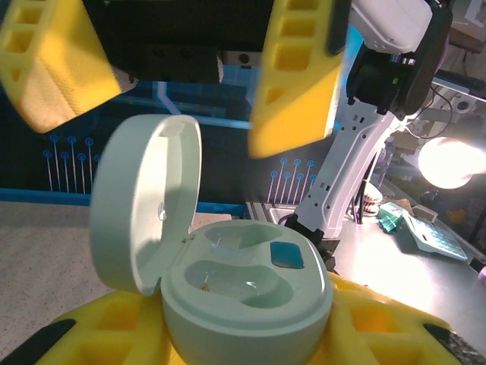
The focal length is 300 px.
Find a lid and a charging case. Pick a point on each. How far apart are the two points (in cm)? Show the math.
Lid: pixel (125, 192), depth ≈ 5.3 cm
Charging case: pixel (244, 284), depth ≈ 6.5 cm
Offset across the image ≈ 3.0 cm
Depth offset = 6.5 - 5.3 = 1.2 cm
Straight-line distance = √(offset across the image² + depth offset²) = √(3.0² + 1.2²) = 3.2 cm
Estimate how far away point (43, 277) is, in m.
0.470
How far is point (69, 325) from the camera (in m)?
0.060
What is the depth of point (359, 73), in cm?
40.4
